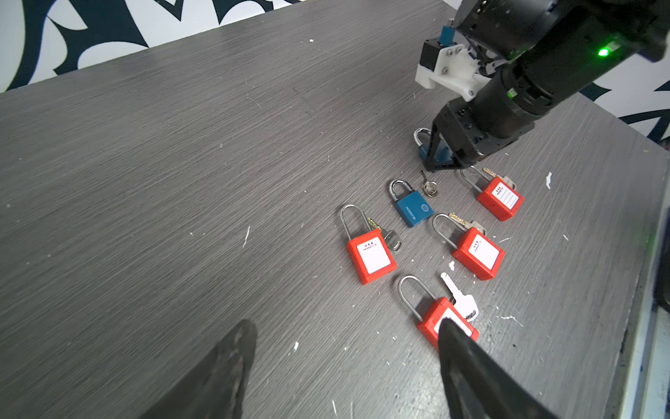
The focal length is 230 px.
How far is the key seen at [466, 306] displaced sideways from the gripper fingers, in metres? Leave out the unit. Positive means right.
+0.139
How far is the red padlock seen at [443, 310] displaced sideways from the gripper fingers, in metres? Leave out the unit. Positive means right.
+0.103
How far is the blue padlock seen at [412, 207] displaced sideways from the gripper fingers, in metres? Leave out the unit. Count right as positive.
+0.090
Tell me whether the jaws would still fall short of the blue padlock seen at [412, 207] once pushed 0.14 m along their axis. (yes/no)
yes
